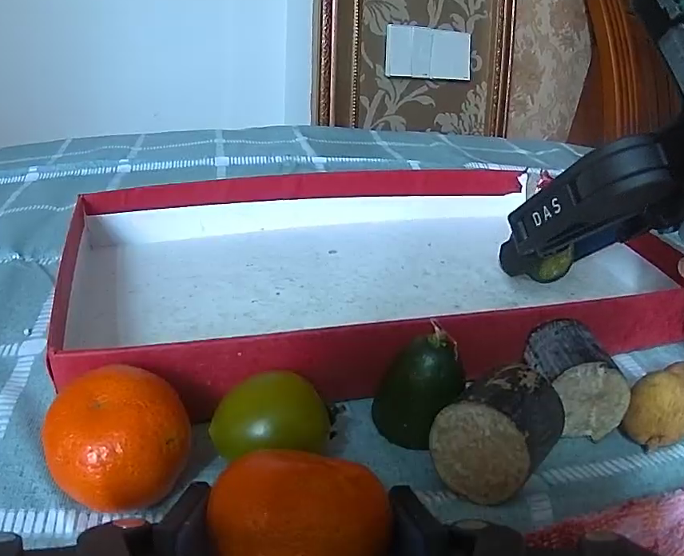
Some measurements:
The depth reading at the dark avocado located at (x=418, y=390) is 187 mm.
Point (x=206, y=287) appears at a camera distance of 293 mm.
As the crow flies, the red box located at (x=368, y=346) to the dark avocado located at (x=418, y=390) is 25 mm.
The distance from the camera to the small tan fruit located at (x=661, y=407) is 190 mm.
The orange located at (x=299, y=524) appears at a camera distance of 116 mm.
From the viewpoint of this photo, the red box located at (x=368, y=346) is 203 mm away.
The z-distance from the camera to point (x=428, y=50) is 967 mm.
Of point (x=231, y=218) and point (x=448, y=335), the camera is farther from point (x=231, y=218).
